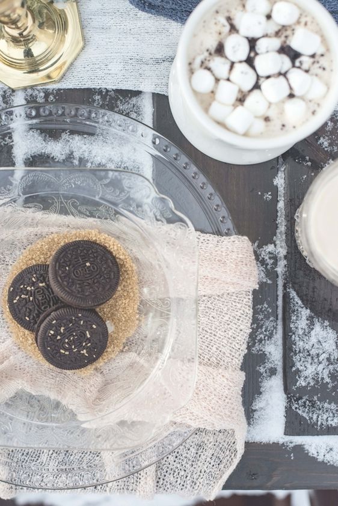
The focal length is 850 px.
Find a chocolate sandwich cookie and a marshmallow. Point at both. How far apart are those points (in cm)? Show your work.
Chocolate sandwich cookie: pixel (72, 338), depth ≈ 50.9 cm
Marshmallow: pixel (305, 42), depth ≈ 44.9 cm
Offset in the image plane ≈ 20.9 cm
Depth offset = 50.9 - 44.9 = 6.0 cm
Straight-line distance = √(offset in the image plane² + depth offset²) = √(20.9² + 6.0²) = 21.7 cm
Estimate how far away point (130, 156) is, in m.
0.540
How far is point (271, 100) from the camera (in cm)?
45.4
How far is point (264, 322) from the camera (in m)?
0.559
